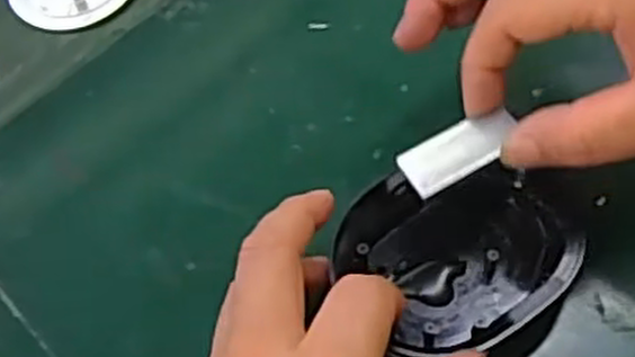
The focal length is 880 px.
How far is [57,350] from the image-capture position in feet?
1.087

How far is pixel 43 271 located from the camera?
350 mm

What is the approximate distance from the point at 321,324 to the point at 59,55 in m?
0.216

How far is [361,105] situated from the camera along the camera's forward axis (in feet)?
1.232

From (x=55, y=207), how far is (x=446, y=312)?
16.5 centimetres

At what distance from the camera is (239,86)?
0.388 metres

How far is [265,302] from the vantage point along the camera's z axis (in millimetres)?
265

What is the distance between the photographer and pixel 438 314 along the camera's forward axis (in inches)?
12.79

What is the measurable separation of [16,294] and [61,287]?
1.9 cm

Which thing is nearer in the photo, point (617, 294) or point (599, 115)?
point (599, 115)

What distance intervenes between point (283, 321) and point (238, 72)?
0.520 feet

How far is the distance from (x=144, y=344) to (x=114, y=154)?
0.088 metres

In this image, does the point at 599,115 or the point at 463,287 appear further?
the point at 463,287

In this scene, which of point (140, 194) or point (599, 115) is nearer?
point (599, 115)

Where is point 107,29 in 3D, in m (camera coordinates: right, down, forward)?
(-0.100, -0.071, 0.414)

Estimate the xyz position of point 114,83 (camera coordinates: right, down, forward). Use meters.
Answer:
(-0.092, -0.043, 0.393)

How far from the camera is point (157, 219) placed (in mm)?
358

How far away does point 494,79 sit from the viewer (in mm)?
304

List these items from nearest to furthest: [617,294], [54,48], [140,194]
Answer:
[617,294] < [140,194] < [54,48]

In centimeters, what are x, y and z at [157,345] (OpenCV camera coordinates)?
(-6.0, 6.2, 32.6)

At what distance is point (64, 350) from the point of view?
331 millimetres

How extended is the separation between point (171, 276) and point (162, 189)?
0.041 metres

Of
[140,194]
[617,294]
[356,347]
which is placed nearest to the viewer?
[356,347]
